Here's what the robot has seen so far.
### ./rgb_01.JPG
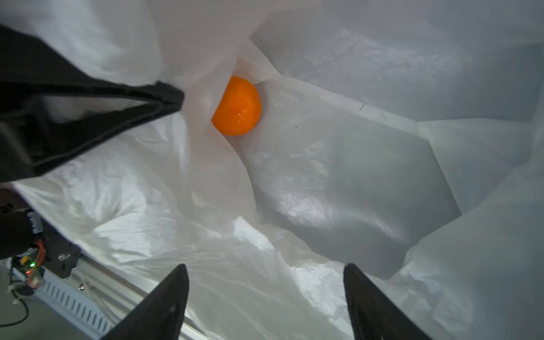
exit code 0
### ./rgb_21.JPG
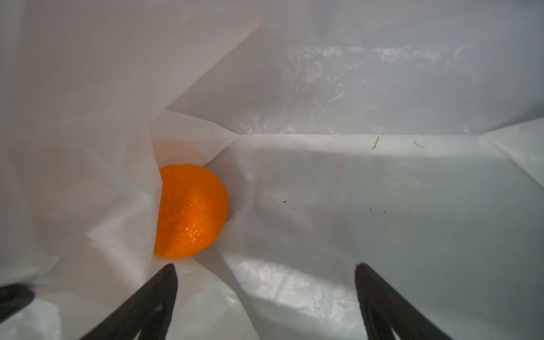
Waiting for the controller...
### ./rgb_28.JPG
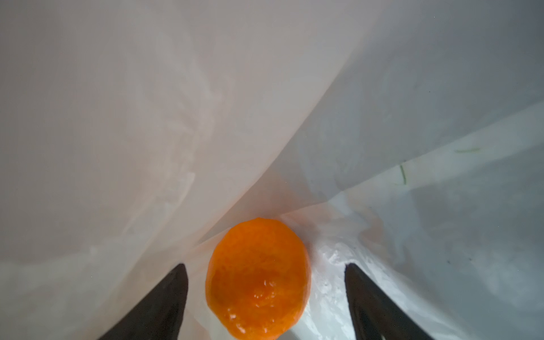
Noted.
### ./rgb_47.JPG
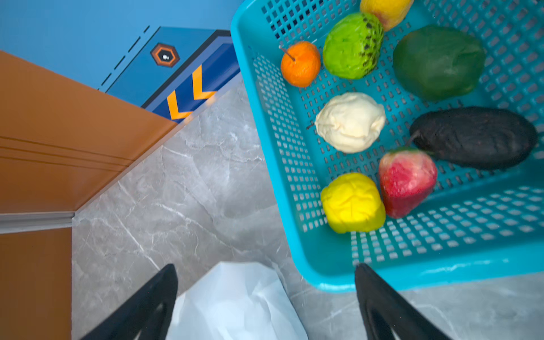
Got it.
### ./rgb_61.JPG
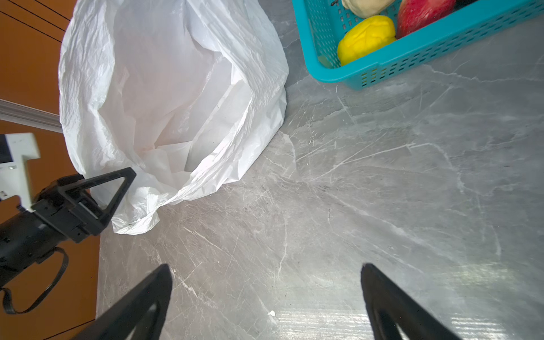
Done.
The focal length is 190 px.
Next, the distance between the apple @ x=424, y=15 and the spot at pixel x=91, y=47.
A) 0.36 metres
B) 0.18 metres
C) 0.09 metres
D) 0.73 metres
A) 0.36 metres
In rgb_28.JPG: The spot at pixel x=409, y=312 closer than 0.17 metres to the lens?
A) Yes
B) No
A) Yes
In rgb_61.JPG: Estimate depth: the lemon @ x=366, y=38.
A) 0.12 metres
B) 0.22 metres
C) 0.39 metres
B) 0.22 metres
